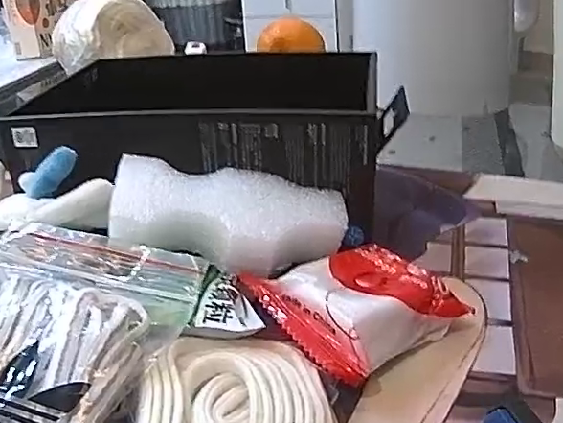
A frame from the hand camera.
**Suppose the picture is spun 180°: on which side of the white foam block at 245,221 does the red glue packet at 356,307 land, right or left?**
left

**If the red glue packet at 356,307 were exchanged with the white foam block at 245,221, would the red glue packet at 356,307 have to travel rightward in the camera's view?**
no

**Rotating the picture 90 degrees counterclockwise, which would sit farther left, the red glue packet at 356,307 or the white foam block at 245,221?**
the white foam block

